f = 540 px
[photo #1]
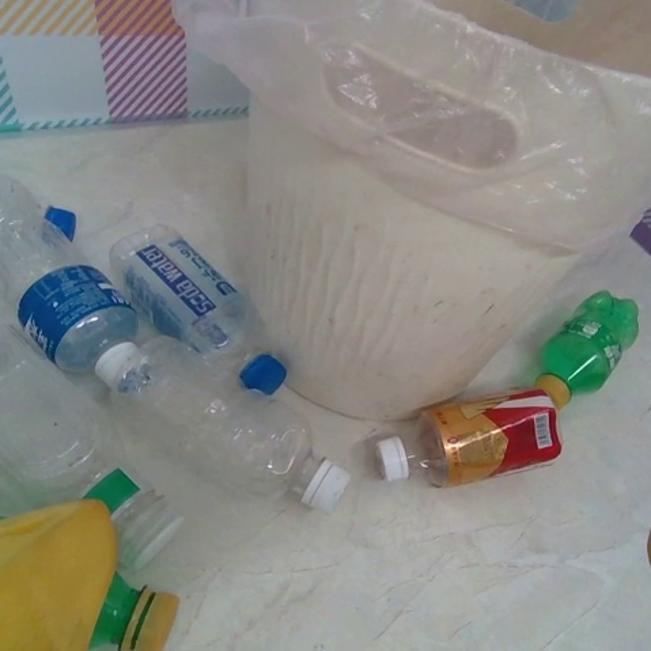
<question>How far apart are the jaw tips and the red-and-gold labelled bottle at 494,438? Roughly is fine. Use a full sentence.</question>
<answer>From the fingertips, the distance to the red-and-gold labelled bottle at 494,438 comes to 30 centimeters.</answer>
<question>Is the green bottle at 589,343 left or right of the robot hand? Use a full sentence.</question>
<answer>To line up with the green bottle at 589,343, the gripper must shift right.</answer>
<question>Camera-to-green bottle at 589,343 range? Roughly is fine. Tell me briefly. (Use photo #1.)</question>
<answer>The depth of the green bottle at 589,343 is 46 centimeters.</answer>
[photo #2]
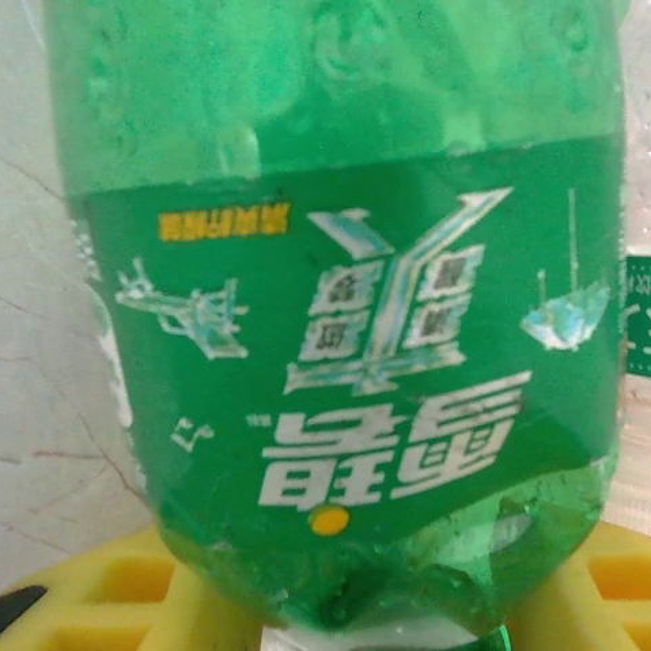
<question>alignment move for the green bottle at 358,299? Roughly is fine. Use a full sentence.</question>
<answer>Aligning the claw with the green bottle at 358,299 in the tool frame takes 0 centimeters to the left and 6 centimeters up.</answer>
